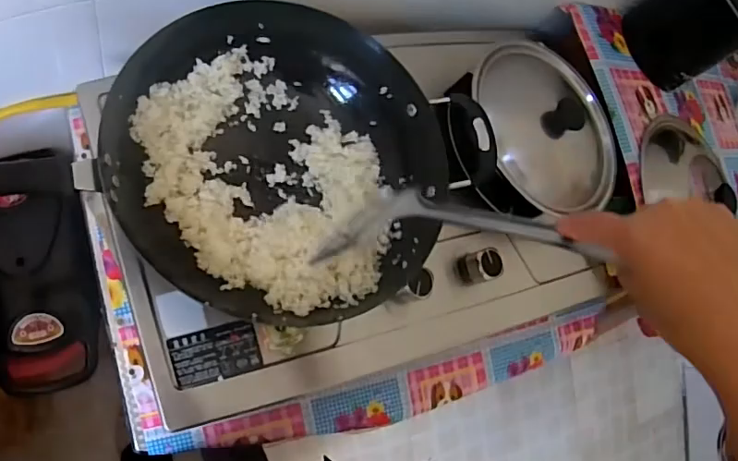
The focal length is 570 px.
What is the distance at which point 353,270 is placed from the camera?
0.55 m

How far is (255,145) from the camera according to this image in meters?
0.59

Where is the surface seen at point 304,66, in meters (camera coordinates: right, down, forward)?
(-0.060, -0.177, 0.599)

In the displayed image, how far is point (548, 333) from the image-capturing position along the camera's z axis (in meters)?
0.91

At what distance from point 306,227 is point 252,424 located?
0.985 feet

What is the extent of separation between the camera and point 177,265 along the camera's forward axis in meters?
0.50

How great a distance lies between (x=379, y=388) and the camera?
2.562ft

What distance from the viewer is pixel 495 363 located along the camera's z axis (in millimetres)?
859

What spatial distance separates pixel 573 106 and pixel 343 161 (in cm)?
32.6

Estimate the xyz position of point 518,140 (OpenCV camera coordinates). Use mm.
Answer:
(204, -122, 744)

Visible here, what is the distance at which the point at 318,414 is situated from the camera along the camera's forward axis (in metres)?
0.73

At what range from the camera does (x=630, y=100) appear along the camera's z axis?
85.1cm

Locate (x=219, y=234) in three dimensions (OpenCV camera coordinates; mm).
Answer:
(-140, 4, 524)

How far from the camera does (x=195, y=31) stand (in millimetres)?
529

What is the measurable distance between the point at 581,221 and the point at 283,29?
37.6 cm
